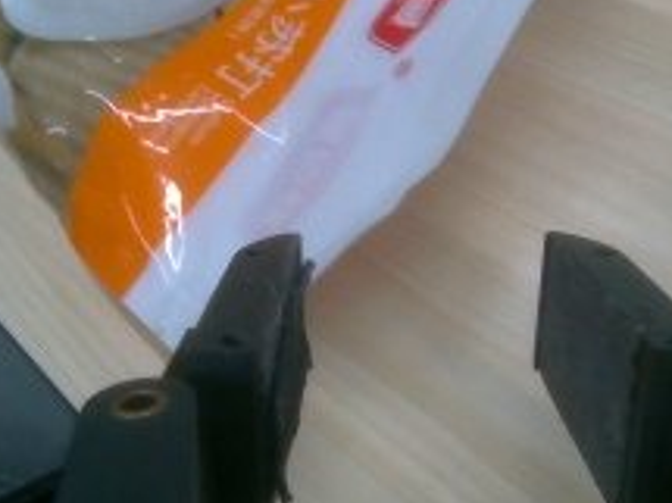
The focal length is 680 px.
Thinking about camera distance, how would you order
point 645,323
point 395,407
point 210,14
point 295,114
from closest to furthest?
point 645,323
point 395,407
point 295,114
point 210,14

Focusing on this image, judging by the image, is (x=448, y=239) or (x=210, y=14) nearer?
(x=448, y=239)

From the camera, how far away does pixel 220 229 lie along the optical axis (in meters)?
0.16

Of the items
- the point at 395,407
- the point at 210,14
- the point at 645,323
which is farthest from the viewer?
the point at 210,14

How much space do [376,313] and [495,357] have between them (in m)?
0.03

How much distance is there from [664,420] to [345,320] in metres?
0.10

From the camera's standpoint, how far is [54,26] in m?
0.20

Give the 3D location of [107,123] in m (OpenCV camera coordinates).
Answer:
(-0.058, -0.033, 0.176)

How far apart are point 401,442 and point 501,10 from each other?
0.10 meters

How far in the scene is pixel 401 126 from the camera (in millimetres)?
148

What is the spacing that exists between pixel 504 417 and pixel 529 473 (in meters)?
0.01

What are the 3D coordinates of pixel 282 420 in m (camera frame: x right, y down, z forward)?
(-0.006, 0.019, 0.078)

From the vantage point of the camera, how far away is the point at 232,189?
0.540 feet

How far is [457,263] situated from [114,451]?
107 mm

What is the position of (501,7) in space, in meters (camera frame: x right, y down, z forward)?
(0.037, -0.054, 0.149)

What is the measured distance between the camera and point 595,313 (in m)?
0.08

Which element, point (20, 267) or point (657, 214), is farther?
point (20, 267)

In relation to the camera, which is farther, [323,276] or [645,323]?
[323,276]

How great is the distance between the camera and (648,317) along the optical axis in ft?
0.24

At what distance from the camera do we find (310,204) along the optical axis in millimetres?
156

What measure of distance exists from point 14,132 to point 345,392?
12.2 cm

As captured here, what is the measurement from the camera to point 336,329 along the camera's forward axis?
6.27 inches

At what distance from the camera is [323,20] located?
0.17 m
